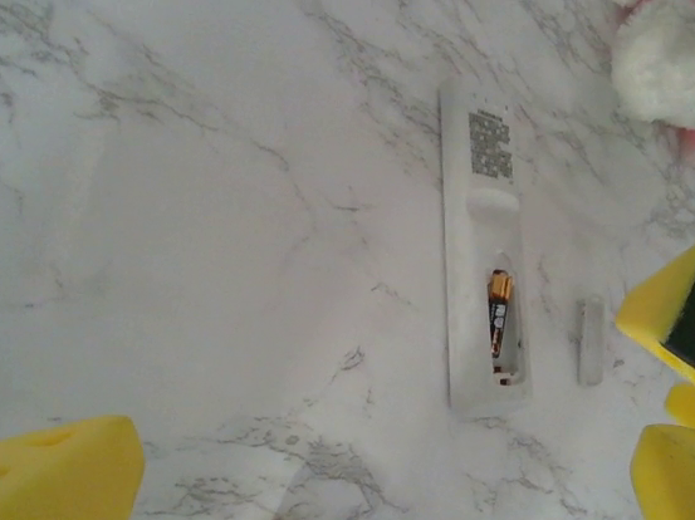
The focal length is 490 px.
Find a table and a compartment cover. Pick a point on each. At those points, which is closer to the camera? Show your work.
Table: at (209, 221), depth ≈ 19.4 cm
Compartment cover: at (591, 341), depth ≈ 32.5 cm
Comparison: 19.4 < 32.5
Closer to the camera: table
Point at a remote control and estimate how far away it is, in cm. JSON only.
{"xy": [479, 184], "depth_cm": 25.9}
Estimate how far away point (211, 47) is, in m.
0.202
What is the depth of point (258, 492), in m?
0.195
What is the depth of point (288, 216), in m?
0.215
